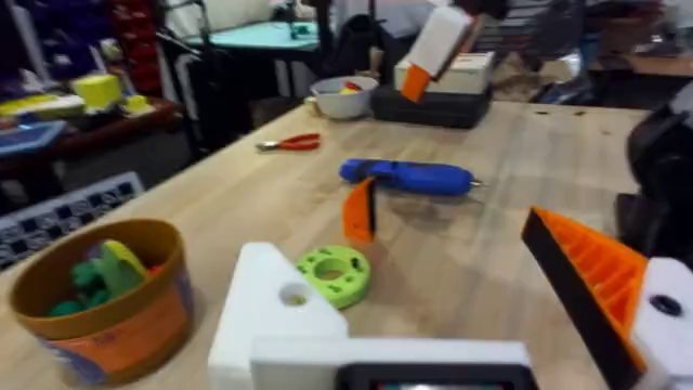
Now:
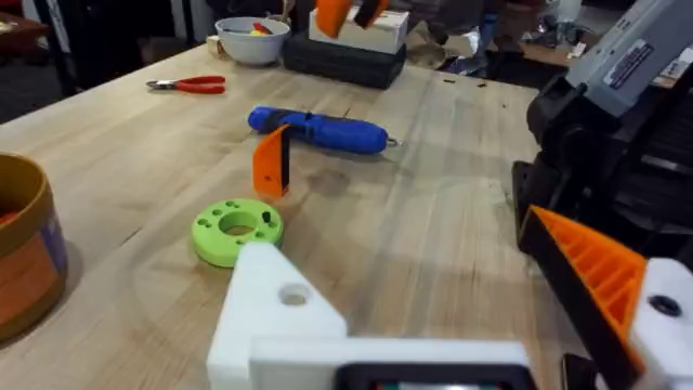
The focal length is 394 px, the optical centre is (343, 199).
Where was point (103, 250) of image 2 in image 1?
[221, 294]
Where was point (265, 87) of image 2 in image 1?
[356, 138]
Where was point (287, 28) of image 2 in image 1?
[375, 83]
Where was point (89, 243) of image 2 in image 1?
[211, 287]
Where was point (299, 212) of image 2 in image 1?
[386, 257]
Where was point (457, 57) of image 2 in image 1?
[555, 83]
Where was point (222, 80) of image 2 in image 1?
[318, 137]
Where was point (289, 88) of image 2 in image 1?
[378, 137]
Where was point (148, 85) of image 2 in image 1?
[257, 147]
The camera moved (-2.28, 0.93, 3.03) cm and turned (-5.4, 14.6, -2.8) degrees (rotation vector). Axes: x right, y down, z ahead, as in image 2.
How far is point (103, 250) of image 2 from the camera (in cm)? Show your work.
In image 1: (221, 294)
Lens distortion: small
Without the rotation = (221, 294) rotated by (5.4, -14.6, 2.8) degrees = (98, 255)
Shift in x = 98 - 103 = -5 px, too small to triangulate
Estimated depth ~ 37.7 cm
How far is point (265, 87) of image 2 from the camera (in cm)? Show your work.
In image 1: (356, 138)
Lens distortion: small
Without the rotation = (356, 138) rotated by (5.4, -14.6, 2.8) degrees = (257, 95)
Shift in x = 257 - 265 = -8 px, too small to triangulate
Estimated depth ~ 75.1 cm
